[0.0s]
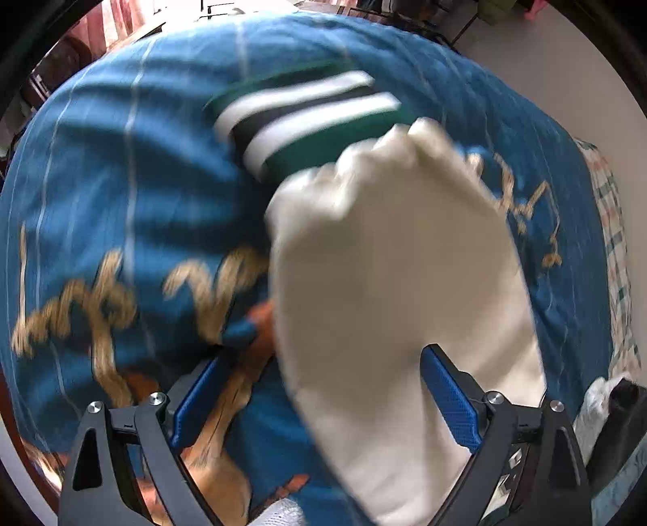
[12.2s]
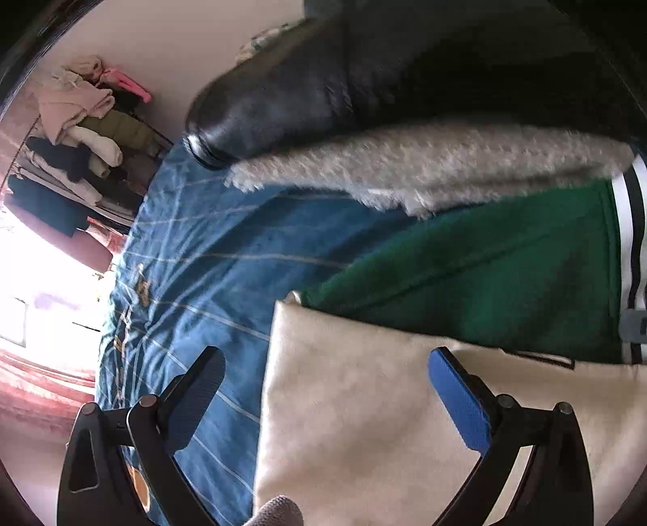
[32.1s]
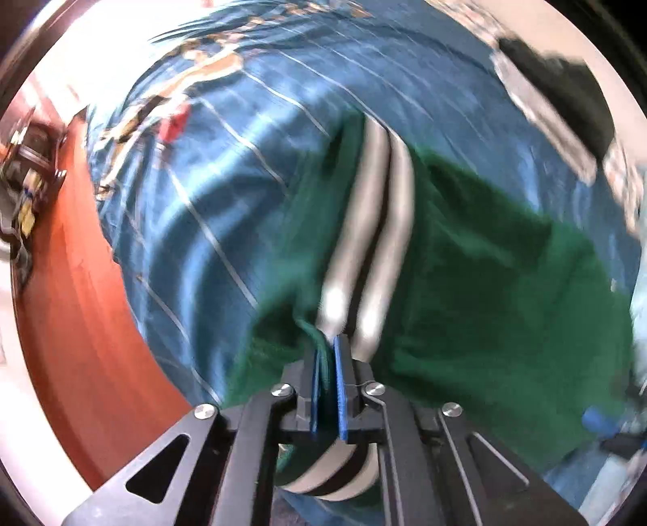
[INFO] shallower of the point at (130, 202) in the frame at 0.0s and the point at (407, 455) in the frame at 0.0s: The point at (130, 202) in the frame at 0.0s
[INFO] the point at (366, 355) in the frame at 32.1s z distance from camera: 12 centimetres
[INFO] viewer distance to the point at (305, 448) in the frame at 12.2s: 12 centimetres
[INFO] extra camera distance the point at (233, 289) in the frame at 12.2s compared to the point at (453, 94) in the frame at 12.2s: 14 centimetres
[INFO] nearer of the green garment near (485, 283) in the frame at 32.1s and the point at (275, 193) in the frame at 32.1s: The green garment near (485, 283) in the frame at 32.1s
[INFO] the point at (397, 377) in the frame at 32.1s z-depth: 13 centimetres
